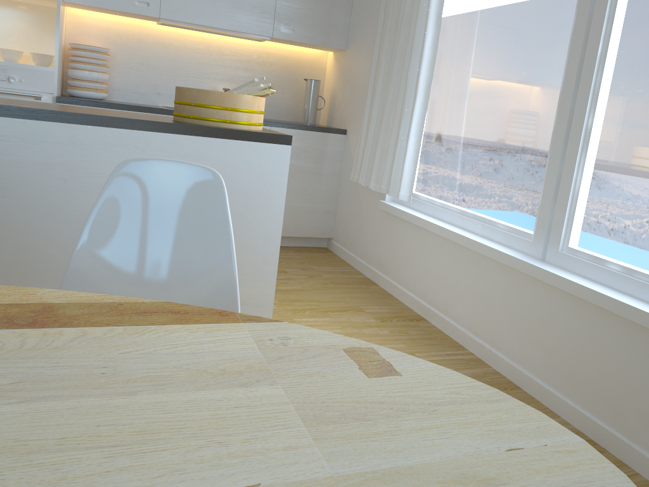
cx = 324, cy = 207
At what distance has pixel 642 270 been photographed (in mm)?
2023

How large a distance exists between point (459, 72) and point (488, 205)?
0.80 m

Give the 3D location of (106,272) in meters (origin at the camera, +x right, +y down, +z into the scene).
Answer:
(-0.51, 0.15, 1.32)

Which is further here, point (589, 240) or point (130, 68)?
point (130, 68)

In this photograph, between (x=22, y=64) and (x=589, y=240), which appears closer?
(x=589, y=240)

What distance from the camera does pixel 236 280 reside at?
51.5 inches

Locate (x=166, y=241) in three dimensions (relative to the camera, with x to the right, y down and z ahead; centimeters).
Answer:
(-38, 8, 134)

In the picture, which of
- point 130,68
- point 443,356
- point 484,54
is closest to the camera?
point 443,356

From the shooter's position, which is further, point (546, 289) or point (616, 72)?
point (546, 289)

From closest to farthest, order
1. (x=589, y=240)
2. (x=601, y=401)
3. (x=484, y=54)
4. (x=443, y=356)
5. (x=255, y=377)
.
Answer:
(x=255, y=377) → (x=601, y=401) → (x=589, y=240) → (x=443, y=356) → (x=484, y=54)

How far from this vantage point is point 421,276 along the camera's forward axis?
320cm

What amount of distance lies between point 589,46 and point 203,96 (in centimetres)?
155

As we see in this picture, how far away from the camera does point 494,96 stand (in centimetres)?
283

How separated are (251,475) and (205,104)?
186cm

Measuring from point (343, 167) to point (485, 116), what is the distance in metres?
1.56

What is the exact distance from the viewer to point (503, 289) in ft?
8.40

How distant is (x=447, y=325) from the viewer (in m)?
2.93

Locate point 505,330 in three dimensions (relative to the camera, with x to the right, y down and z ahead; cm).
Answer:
(82, 55, 253)

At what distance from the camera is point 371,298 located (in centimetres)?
337

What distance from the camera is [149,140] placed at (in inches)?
80.6

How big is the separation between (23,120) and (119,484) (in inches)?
67.9

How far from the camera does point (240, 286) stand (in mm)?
2290

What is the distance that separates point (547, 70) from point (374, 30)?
5.48 feet
